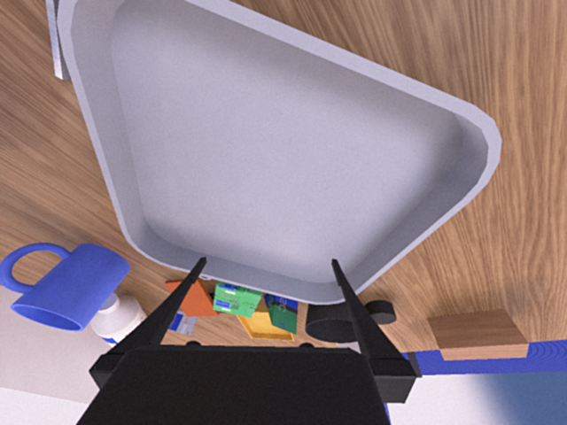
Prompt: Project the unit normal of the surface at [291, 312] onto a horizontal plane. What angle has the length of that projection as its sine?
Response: 90°.

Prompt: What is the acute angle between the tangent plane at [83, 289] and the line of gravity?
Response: 0°.

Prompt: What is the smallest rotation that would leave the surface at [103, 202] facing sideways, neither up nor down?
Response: 90°.

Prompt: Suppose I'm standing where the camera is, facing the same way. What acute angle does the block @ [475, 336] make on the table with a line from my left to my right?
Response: 33°.

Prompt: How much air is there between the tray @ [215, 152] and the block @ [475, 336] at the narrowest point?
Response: 0.171m.

